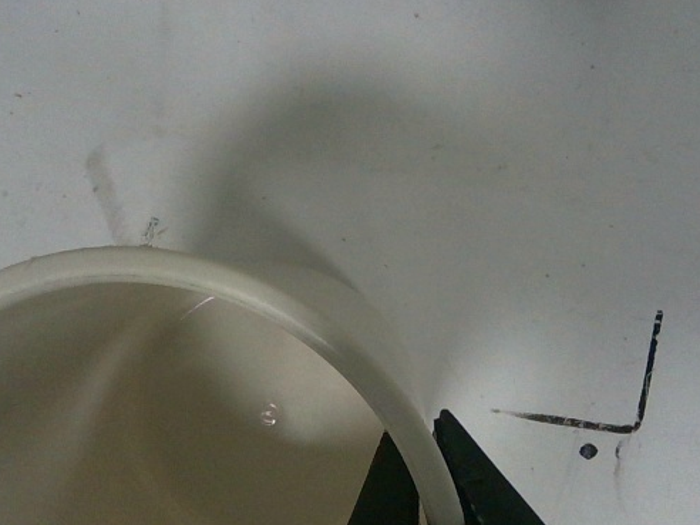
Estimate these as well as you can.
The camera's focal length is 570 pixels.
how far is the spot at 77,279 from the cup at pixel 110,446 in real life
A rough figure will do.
0.08 m
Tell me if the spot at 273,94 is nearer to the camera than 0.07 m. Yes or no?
no
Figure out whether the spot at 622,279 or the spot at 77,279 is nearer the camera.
the spot at 77,279
